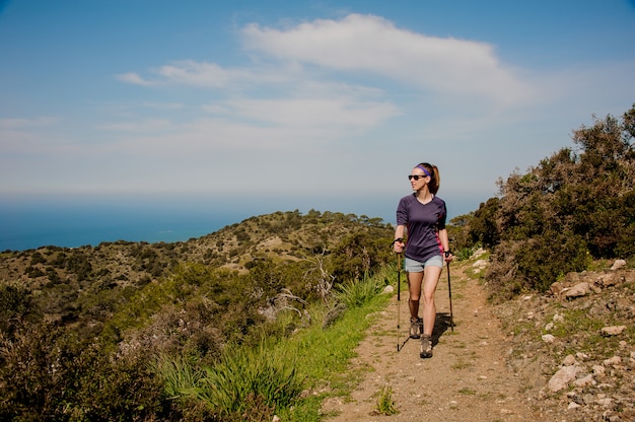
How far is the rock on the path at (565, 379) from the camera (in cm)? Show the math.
Endpoints: (549, 391), (575, 366)
Real span: about 37.4 cm
Span in the image = sqrt((575 - 549)^2 + (391 - 366)^2) = 36 px
Focal length: about 380 px
Distance = focal length * real span / span in the image = 380 * 37.4 / 36 = 394.8 cm
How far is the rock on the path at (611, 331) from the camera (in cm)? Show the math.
Endpoints: (600, 330), (626, 328)
Real span: about 30.3 cm
Span in the image = sqrt((626 - 600)^2 + (330 - 328)^2) = 26 px
Distance = focal length * real span / span in the image = 380 * 30.3 / 26 = 442.8 cm
